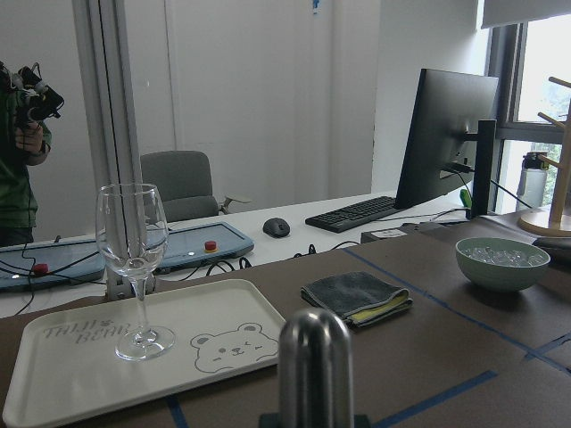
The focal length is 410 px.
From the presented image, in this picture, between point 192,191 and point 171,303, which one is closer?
point 171,303

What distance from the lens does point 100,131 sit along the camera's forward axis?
56.5cm

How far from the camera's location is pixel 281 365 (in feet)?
0.39

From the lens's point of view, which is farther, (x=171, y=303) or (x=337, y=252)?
(x=337, y=252)

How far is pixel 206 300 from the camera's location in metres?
0.62

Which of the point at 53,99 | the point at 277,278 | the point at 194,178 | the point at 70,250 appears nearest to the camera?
the point at 277,278

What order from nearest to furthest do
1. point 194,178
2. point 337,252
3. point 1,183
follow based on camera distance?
point 337,252
point 1,183
point 194,178

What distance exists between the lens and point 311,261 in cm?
76.6

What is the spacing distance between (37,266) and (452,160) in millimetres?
1049

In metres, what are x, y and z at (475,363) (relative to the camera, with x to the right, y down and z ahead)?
(0.217, 0.168, 0.473)

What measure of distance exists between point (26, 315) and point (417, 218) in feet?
3.77

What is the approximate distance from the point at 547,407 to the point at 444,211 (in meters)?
1.12

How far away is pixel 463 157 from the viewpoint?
46.41 inches

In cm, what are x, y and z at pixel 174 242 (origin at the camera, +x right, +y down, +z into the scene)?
(-29.8, 6.9, 111.1)

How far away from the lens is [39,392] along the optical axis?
42.5 centimetres

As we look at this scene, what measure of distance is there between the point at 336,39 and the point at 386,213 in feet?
5.11

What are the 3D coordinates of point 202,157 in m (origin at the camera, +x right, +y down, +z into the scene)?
(-0.459, -0.324, 2.272)

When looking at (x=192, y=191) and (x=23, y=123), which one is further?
(x=192, y=191)

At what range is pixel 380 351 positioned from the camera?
0.49 metres

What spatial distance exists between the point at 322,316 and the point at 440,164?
103.9cm

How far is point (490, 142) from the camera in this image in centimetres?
105.5

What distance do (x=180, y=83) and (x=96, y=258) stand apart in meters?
1.81

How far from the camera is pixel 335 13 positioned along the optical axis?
252.1 cm
